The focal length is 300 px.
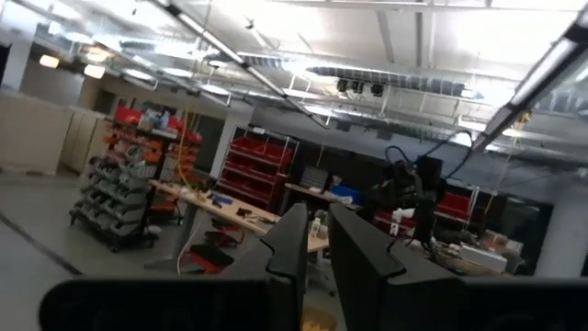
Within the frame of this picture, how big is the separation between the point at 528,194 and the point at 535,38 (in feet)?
8.532

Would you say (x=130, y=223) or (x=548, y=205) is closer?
(x=130, y=223)

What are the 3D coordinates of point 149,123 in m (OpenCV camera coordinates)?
(-1.714, -0.525, 3.454)

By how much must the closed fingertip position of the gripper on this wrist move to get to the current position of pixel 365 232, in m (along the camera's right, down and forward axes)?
(0.009, -0.002, -0.029)

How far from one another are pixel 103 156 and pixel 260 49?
2622 millimetres

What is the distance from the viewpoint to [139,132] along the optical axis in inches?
136.33

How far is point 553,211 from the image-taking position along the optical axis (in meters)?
4.236

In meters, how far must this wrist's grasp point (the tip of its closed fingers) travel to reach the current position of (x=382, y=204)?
0.581

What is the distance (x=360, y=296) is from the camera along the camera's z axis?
0.077 meters

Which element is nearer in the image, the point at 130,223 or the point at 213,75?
the point at 130,223

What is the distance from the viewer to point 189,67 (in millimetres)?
5393

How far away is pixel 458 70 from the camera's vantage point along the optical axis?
368.9 cm

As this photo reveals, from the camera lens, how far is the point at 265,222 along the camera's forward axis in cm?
279.2

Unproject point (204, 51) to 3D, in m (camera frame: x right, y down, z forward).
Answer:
(-1.492, -1.896, 4.814)

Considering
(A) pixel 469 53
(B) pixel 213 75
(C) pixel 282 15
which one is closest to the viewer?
(A) pixel 469 53

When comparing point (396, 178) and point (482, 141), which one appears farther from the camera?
point (482, 141)

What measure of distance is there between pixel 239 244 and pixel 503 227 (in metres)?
3.888

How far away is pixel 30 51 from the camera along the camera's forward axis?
508.8cm

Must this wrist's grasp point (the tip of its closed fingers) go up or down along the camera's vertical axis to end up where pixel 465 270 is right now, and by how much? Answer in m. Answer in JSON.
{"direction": "down", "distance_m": 0.678}

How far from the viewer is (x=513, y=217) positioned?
4.368 meters

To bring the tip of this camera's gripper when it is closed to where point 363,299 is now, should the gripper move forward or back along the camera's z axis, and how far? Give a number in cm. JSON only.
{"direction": "back", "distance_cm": 3.5}

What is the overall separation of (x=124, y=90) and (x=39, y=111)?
55.94 inches

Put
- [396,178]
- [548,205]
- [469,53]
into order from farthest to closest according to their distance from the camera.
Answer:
[548,205], [469,53], [396,178]

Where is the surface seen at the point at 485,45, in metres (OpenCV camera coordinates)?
(1.946, -1.265, 3.024)

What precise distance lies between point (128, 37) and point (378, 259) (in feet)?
20.068

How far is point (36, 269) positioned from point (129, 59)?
4098 millimetres

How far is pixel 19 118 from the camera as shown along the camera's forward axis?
4.589 metres
